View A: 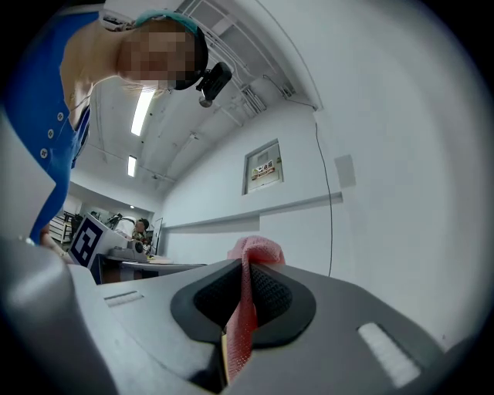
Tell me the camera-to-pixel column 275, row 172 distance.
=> Looks like 1.06 meters.
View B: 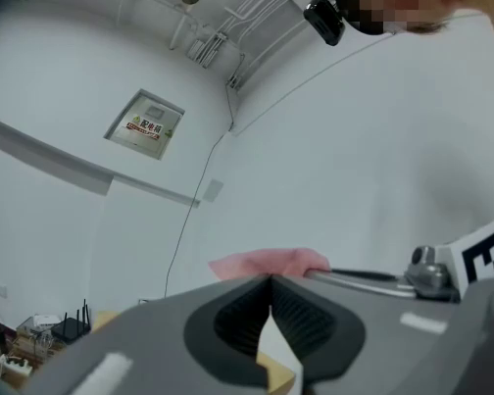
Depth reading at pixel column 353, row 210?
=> Around 0.38 meters.
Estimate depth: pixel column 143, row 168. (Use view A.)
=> Pixel column 143, row 168 sits about 3.18 meters away.
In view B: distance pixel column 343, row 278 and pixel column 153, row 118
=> Looks like 1.52 meters.
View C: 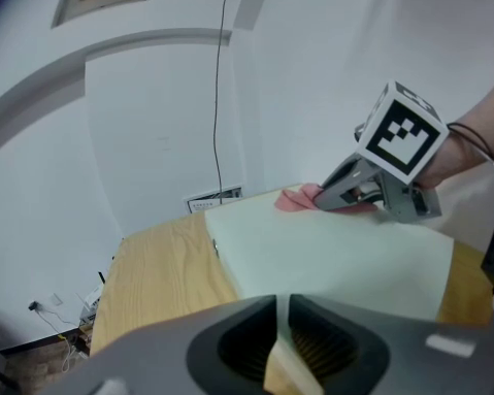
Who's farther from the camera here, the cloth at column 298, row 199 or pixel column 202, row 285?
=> That would be the cloth at column 298, row 199.
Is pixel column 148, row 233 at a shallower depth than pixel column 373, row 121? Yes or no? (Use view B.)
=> No
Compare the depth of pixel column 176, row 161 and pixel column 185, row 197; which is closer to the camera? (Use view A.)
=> The closer one is pixel column 185, row 197.
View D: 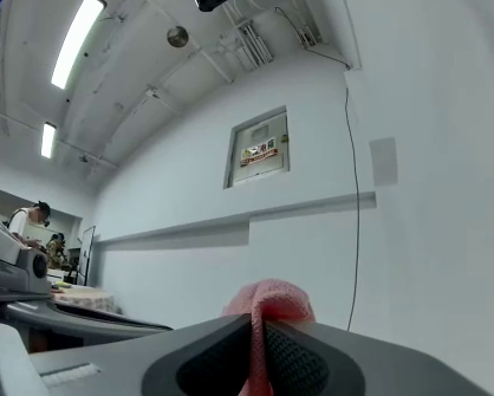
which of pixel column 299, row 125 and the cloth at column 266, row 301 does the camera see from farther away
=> That's pixel column 299, row 125.
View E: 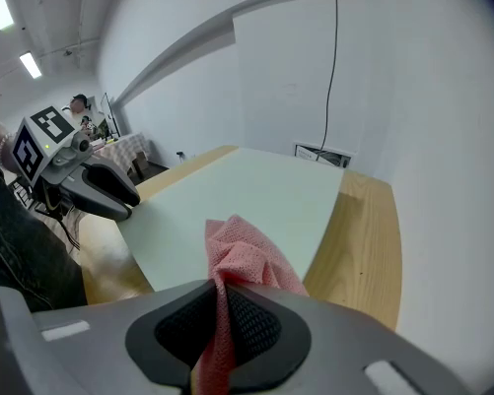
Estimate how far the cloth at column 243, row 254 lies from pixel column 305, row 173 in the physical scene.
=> About 0.19 meters, straight-line.
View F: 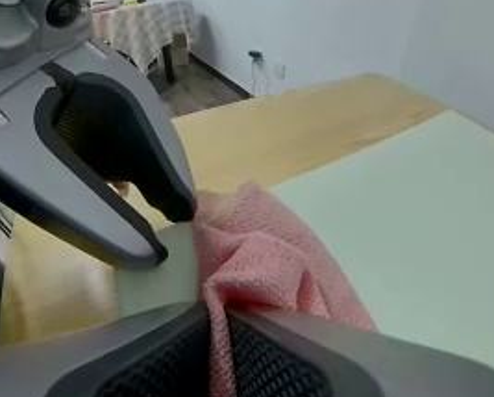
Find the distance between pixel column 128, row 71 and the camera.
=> About 0.14 meters from the camera.
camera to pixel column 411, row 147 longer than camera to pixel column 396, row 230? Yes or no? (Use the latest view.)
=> Yes
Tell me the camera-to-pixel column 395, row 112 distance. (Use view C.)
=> It's 0.08 meters away.
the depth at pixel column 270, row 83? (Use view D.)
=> About 1.40 meters.
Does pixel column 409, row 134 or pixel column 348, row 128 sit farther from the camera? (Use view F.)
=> Pixel column 348, row 128 lies farther out.
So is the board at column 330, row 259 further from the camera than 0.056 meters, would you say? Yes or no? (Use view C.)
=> Yes
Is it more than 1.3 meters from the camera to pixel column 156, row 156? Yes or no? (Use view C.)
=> No
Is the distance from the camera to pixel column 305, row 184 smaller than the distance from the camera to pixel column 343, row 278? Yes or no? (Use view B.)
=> No
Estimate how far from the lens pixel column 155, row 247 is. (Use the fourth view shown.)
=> The depth is 1.72 meters.
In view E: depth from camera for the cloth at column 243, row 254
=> Approximately 0.12 meters.
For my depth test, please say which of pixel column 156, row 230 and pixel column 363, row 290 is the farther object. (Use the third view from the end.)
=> Pixel column 156, row 230, it's more distant.
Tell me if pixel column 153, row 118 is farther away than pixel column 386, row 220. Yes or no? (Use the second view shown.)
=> Yes
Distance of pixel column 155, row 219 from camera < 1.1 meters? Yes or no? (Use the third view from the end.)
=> No
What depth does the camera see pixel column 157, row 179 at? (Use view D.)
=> The depth is 1.91 meters.
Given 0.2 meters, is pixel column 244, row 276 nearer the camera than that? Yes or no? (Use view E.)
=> Yes
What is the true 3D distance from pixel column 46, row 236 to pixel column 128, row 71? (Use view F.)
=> Best guess: 0.17 meters.
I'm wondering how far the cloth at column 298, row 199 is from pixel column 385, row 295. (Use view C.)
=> It's about 0.18 meters.
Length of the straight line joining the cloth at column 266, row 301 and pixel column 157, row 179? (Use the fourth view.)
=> That's roughly 2.09 meters.
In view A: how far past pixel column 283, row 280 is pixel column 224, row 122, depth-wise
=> Around 1.79 meters, I think.
